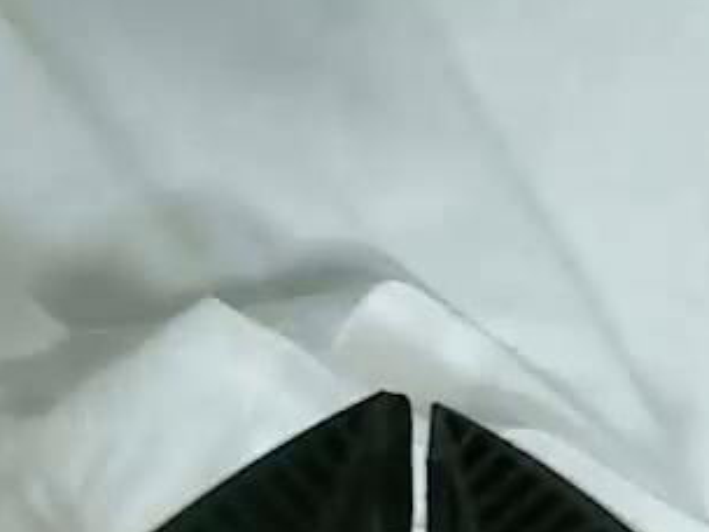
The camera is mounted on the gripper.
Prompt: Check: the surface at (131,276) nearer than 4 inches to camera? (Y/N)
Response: N

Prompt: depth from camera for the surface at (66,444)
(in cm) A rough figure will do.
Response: 20 centimetres or so.

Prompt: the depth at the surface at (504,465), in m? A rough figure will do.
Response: Looks like 0.12 metres.

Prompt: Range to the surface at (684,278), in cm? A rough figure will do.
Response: It's about 21 centimetres away.

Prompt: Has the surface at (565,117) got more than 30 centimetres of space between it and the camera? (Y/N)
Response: N

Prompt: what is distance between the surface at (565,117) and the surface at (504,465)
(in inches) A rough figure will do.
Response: Around 4 inches.

